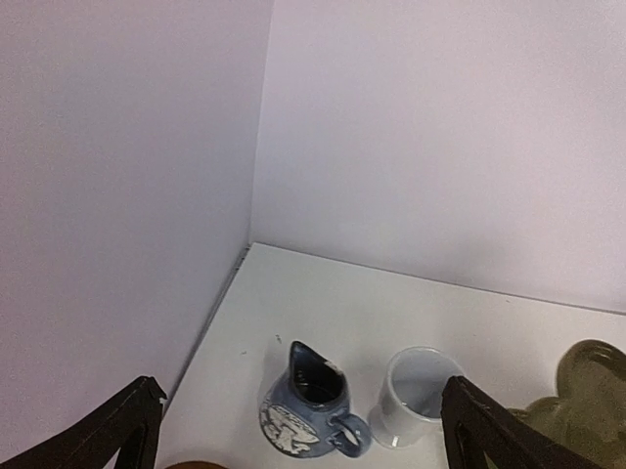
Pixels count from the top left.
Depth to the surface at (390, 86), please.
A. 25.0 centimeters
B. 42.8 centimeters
B.
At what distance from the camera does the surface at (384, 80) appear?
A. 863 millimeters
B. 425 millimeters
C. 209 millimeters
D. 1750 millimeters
B.
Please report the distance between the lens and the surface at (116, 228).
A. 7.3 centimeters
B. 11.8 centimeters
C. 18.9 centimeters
C.
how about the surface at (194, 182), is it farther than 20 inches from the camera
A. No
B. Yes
A.
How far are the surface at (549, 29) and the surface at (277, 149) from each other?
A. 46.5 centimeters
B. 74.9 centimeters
A.
